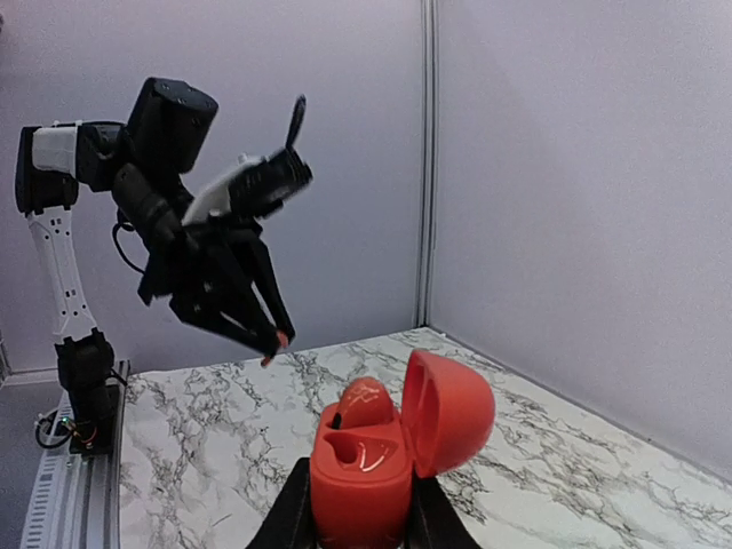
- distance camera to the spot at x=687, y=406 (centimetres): 42.7
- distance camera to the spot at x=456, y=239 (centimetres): 91.5
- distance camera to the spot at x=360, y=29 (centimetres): 81.4
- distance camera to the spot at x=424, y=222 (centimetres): 99.6
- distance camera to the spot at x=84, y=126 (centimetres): 29.6
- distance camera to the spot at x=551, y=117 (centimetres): 63.1
